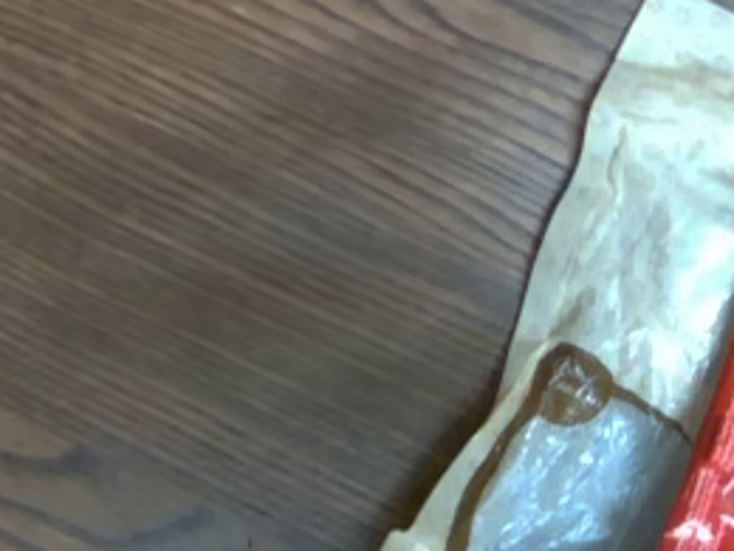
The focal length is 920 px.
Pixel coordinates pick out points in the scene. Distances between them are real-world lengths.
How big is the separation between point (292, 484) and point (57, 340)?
7.8cm

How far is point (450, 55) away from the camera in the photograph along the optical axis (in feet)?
0.819

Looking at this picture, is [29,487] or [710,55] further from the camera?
[29,487]

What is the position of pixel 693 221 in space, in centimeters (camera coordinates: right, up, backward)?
(8.1, 1.3, -22.2)

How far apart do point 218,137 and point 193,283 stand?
42 millimetres

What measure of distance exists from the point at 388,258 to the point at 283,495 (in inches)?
2.84

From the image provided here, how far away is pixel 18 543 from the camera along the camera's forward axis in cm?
27.2

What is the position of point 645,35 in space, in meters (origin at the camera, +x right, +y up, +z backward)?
(0.076, 0.065, -0.242)

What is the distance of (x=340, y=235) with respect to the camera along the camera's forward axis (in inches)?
10.07

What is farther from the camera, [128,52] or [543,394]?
[128,52]

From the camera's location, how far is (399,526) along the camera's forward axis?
0.258 m

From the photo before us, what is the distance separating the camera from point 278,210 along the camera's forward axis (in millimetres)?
257

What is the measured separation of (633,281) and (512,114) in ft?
0.187

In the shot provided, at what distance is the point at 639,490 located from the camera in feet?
0.762

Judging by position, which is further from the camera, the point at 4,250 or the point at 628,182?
the point at 4,250

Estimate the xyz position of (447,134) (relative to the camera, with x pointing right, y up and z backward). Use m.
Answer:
(0.022, 0.039, -0.251)

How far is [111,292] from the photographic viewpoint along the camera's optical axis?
0.867ft

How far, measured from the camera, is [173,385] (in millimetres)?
264

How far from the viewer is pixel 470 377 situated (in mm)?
254

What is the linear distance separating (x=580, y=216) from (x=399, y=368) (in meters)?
0.065
